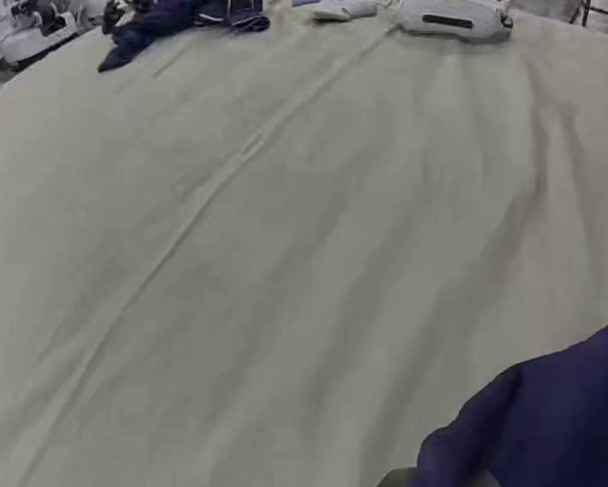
31 inches — is point (263,191) closer than that to the camera? (yes/no) Yes.
7.5 inches — is point (118,190) closer than that to the camera? (yes/no) No.
20 inches — is point (85,423) closer than that to the camera? (yes/no) Yes.
15 inches — is point (148,479) closer than that to the camera? (yes/no) Yes.
9 inches — is point (373,203) closer than that to the camera? (yes/no) No.
